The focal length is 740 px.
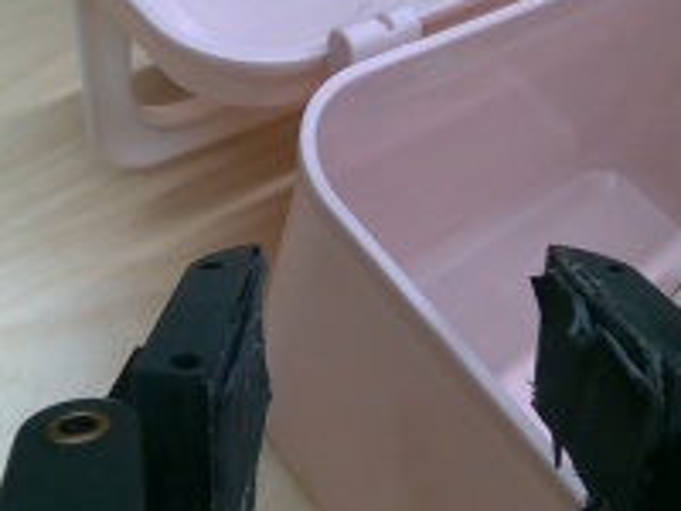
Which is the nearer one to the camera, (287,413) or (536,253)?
(287,413)

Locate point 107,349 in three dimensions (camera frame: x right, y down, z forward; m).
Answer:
(-0.076, 0.031, 0.241)

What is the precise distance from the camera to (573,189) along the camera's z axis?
323 millimetres

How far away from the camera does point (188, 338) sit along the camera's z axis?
8.0cm

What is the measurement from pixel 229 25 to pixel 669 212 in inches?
8.62

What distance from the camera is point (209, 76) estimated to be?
0.164 m

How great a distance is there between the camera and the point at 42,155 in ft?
0.905

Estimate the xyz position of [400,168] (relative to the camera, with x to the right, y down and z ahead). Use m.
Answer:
(0.017, -0.024, 0.208)

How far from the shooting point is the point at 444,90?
185 millimetres

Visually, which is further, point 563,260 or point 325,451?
point 325,451

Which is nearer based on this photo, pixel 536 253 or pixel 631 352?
pixel 631 352

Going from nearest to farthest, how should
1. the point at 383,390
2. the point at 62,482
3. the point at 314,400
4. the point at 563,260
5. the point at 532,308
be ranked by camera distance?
the point at 62,482 → the point at 563,260 → the point at 383,390 → the point at 314,400 → the point at 532,308

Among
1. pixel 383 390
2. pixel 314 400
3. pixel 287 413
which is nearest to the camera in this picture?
pixel 383 390

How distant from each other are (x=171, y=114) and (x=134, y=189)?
0.036 meters

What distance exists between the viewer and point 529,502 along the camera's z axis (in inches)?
4.97

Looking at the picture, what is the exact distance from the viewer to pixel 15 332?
237 millimetres

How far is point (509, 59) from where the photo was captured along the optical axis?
0.196 metres

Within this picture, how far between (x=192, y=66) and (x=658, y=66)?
19.0cm

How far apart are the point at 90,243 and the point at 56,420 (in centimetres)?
20.0

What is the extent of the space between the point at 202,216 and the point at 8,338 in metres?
0.080

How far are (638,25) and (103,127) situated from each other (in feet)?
0.569

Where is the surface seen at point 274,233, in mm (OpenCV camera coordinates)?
(-25, -8, 281)

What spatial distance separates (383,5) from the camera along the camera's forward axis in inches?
8.17
